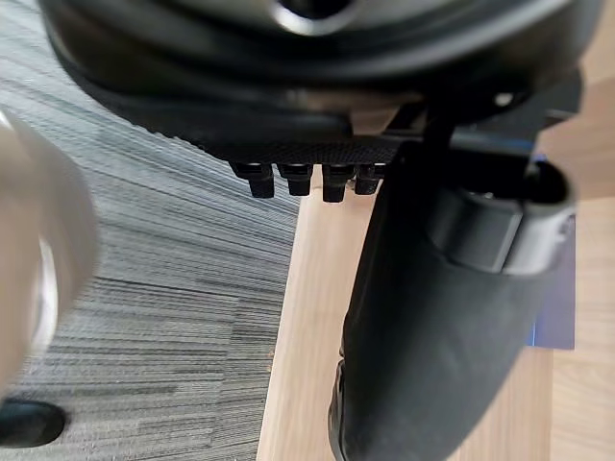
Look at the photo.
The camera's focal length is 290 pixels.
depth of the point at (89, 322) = 51.1 cm.
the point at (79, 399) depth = 49.4 cm.
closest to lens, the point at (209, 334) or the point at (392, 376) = The point at (392, 376).
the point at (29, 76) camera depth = 47.4 cm.
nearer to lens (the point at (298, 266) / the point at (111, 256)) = The point at (111, 256).
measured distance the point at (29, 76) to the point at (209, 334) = 56.8 cm.
